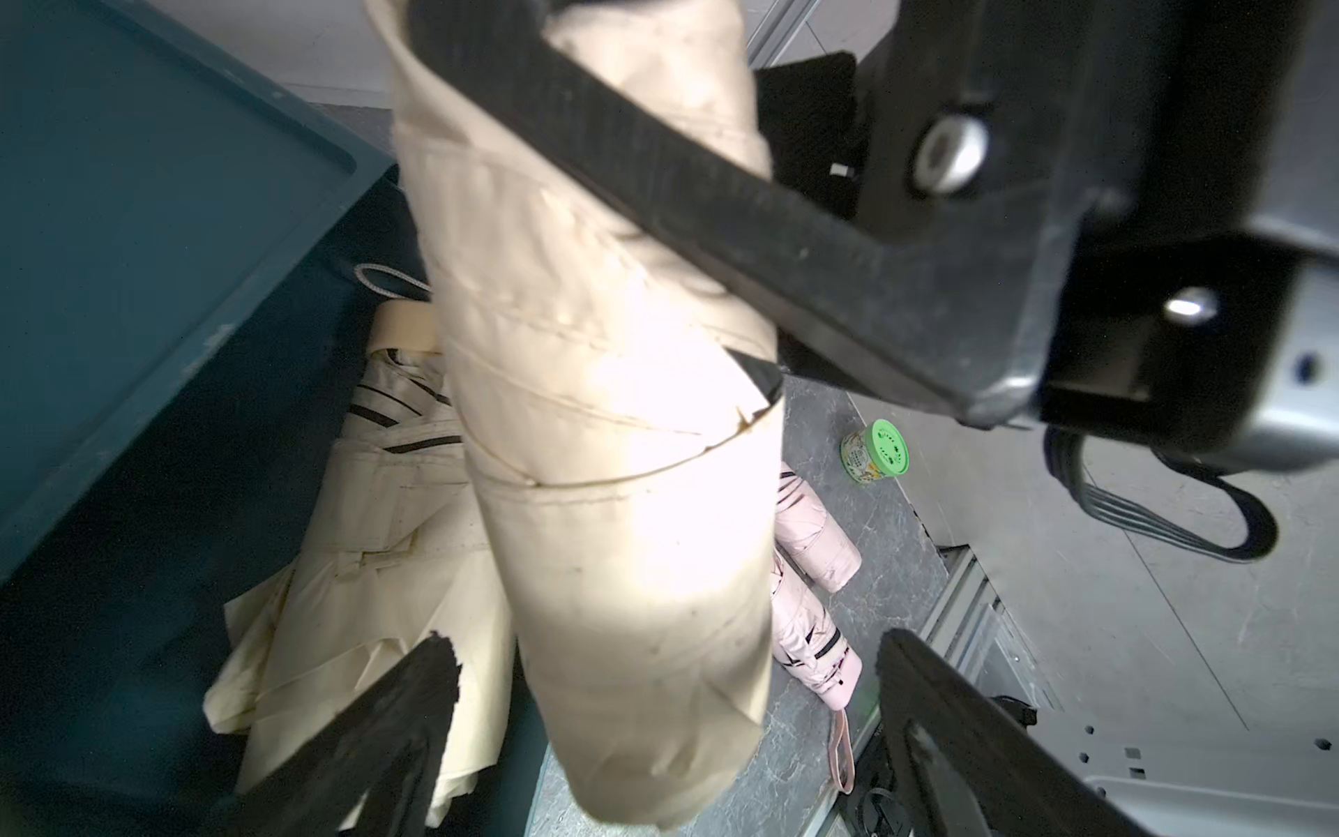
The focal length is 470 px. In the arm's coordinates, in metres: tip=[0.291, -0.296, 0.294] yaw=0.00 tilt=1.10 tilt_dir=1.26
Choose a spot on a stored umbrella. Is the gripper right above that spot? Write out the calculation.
Stored umbrella: at (376, 508)
Spot straight below the gripper: (668, 664)
Error right in the picture ≈ -0.061 m
Error up in the picture ≈ 0.044 m
Picture right, in the arm's axes = (cos(yaw), sin(yaw)) = (cos(0.00), sin(0.00)) = (1.000, 0.000)
Picture up, in the arm's axes = (-sin(yaw), cos(yaw)) = (0.000, 1.000)
Move = error right · picture right + error up · picture up = -0.061 · (1.000, 0.000) + 0.044 · (0.000, 1.000) = (-0.061, 0.044) m
New position = tip + move = (0.291, -0.296) + (-0.061, 0.044) = (0.230, -0.252) m
Length of the move = √((-0.061)² + 0.044²) = 0.075 m
Lined up (within 0.02 m)? 0.075 ≥ 0.02, so no
